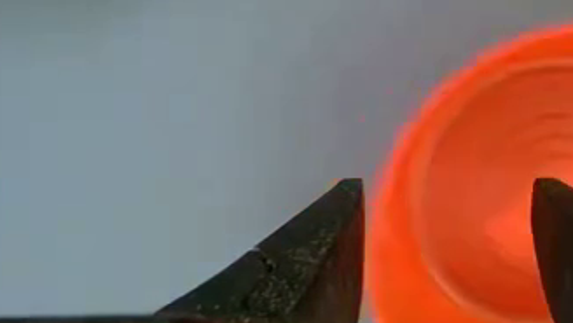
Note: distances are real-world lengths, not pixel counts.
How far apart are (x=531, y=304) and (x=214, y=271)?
0.360ft

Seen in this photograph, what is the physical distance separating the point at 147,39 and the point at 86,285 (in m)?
0.088

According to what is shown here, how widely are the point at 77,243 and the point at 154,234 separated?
0.026 m

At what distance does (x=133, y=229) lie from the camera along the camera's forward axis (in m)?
0.206

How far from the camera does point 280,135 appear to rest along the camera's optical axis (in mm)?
189

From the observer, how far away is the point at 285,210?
0.196 metres

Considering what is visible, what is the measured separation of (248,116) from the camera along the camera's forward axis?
0.188m

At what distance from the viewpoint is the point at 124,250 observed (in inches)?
8.20

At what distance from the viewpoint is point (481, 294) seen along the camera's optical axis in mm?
187

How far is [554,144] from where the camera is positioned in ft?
0.559

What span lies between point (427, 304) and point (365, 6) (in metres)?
0.097

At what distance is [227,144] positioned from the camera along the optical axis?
0.192m

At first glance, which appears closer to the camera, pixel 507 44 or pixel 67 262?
pixel 507 44

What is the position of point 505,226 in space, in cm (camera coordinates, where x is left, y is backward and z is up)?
(-7.3, -18.2, -2.2)

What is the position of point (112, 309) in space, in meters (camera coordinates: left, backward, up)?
(0.058, -0.216, -0.050)

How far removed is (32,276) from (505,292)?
0.161 meters

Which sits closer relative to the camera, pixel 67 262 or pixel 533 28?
pixel 533 28

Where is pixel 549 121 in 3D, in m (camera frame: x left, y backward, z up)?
(-0.083, -0.168, 0.012)

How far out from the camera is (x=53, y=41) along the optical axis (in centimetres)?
19.0

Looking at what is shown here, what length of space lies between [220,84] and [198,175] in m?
0.032

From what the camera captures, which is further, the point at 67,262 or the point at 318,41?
the point at 67,262
